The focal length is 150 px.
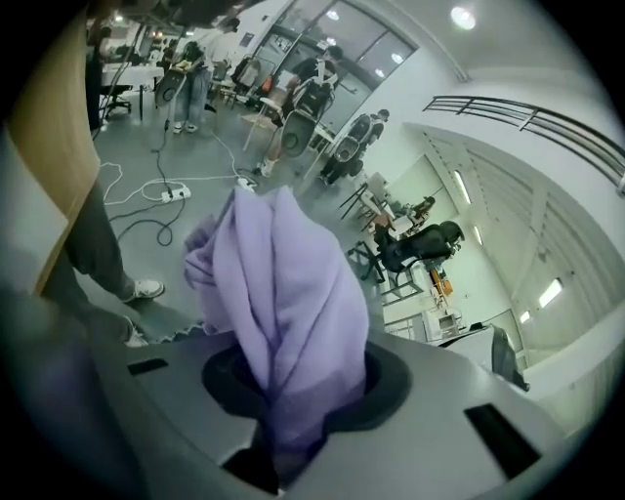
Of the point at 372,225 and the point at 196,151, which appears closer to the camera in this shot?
the point at 196,151

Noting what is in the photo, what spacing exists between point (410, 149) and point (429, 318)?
5227 mm

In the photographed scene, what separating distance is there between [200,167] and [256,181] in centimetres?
62.7

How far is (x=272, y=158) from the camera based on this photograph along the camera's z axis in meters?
1.545

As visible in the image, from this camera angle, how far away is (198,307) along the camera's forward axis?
0.683 m

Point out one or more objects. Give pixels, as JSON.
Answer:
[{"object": "garment", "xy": [284, 313]}]

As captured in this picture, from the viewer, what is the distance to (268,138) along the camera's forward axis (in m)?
2.521

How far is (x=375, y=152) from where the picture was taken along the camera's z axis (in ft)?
13.522

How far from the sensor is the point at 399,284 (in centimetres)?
205.9

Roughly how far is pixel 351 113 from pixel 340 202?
331.3 cm

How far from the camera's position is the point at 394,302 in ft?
6.632

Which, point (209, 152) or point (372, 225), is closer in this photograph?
point (209, 152)

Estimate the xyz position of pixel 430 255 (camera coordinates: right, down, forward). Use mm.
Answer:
(1309, 76, 1351)

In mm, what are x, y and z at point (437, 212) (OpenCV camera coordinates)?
(5595, -1570, 5186)

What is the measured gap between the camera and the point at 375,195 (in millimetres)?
2312

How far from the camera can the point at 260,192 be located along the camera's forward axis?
1522mm

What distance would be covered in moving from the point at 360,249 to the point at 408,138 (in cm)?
451.8

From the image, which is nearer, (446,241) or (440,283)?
(446,241)
